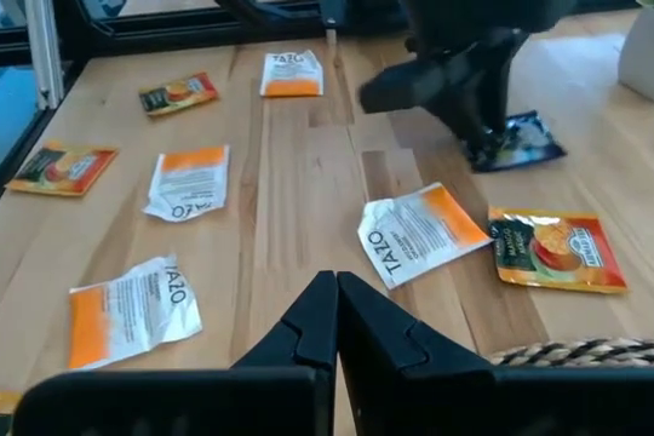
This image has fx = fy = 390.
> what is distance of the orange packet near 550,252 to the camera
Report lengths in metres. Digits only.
0.256
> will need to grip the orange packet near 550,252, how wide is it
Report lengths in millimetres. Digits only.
75
